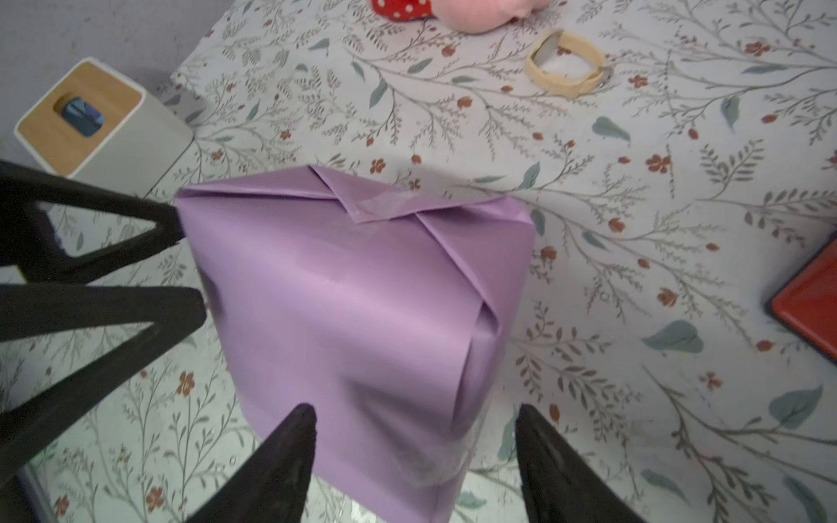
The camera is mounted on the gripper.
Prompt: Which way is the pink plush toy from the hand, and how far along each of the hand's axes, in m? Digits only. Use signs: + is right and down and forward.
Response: 0.069, -0.152, 0.285

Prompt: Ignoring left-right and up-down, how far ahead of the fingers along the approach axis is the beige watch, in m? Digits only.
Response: 0.228

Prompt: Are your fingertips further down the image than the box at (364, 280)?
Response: yes

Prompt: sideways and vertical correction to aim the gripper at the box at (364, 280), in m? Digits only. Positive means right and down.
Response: -0.015, -0.040

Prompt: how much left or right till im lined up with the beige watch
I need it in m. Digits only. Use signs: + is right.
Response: 0.132

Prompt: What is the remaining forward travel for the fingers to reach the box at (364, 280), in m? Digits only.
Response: 0.016

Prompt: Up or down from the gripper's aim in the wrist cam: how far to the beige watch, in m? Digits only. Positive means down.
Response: -0.096

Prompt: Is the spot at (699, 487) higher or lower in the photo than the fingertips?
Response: lower

